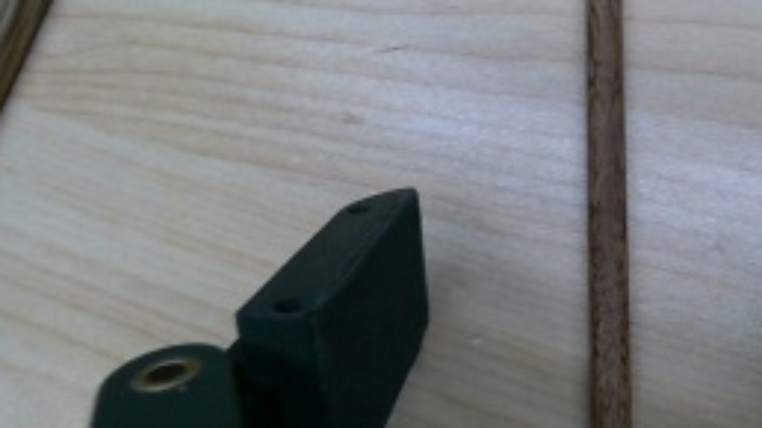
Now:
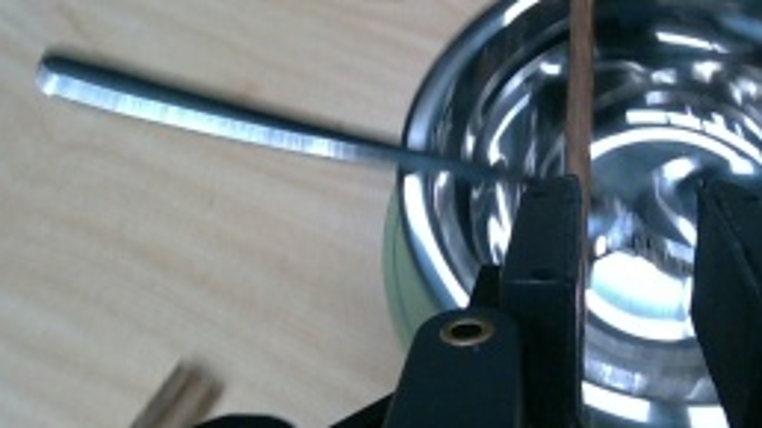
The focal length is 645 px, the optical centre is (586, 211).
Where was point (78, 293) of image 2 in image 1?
out of view
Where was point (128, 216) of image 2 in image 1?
out of view
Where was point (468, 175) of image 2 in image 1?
out of view
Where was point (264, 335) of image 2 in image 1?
out of view
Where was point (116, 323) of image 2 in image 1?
out of view
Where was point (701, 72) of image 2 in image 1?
out of view
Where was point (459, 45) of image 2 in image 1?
out of view
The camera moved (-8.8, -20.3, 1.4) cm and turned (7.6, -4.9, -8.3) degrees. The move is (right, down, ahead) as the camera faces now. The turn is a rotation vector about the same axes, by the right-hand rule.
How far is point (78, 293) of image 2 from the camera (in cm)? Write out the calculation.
Match in image 1: out of view, so can't triangulate
Depth by eye: about 19.8 cm
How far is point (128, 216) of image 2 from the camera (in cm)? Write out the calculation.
Match in image 1: out of view, so can't triangulate
Depth by eye: about 21.0 cm
